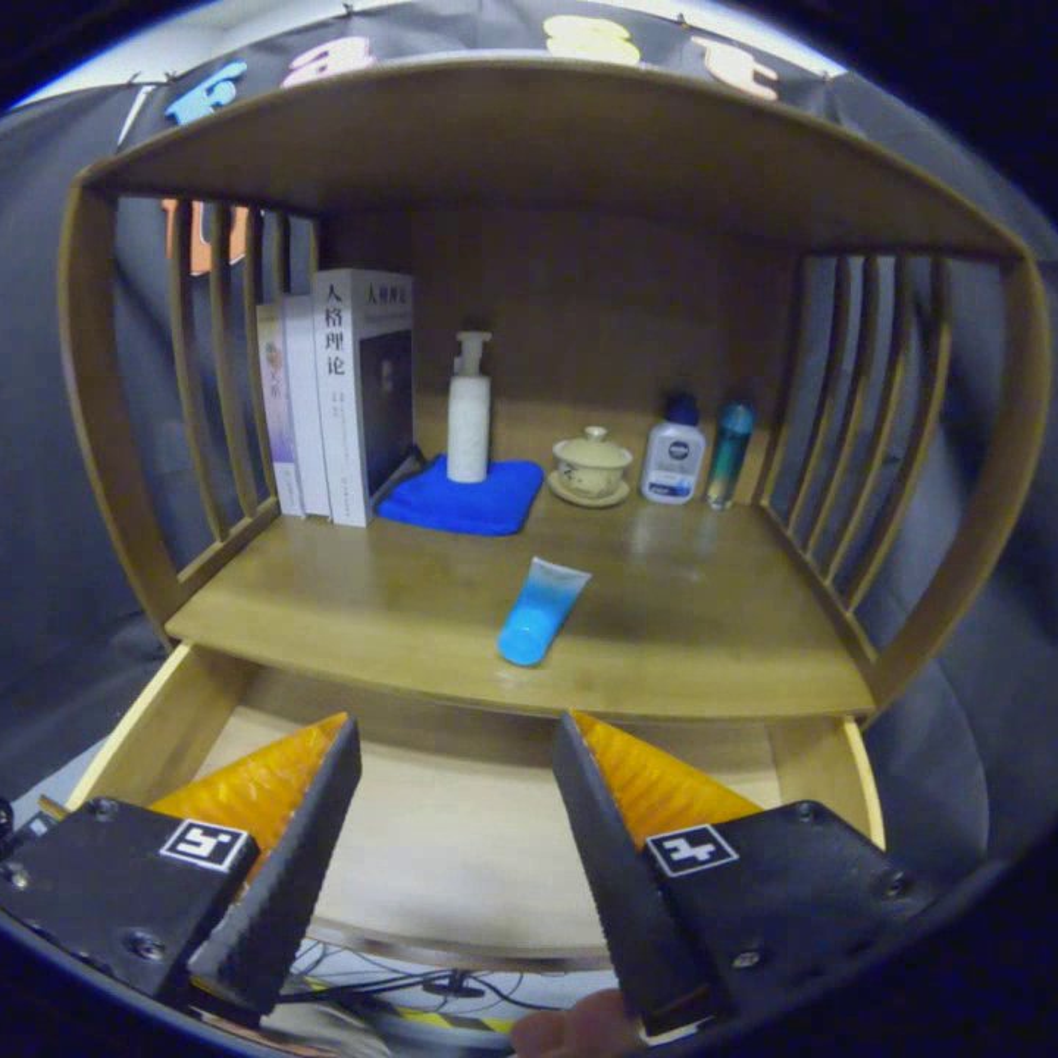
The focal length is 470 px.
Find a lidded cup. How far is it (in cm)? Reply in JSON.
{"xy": [591, 465], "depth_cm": 44.0}
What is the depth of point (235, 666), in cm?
36.0
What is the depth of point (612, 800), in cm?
9.1
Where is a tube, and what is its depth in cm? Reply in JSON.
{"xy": [541, 612], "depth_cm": 28.8}
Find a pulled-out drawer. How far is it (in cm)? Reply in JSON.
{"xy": [459, 838], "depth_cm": 27.2}
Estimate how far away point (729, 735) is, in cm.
33.1
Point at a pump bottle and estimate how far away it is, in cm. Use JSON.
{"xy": [469, 409], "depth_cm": 47.5}
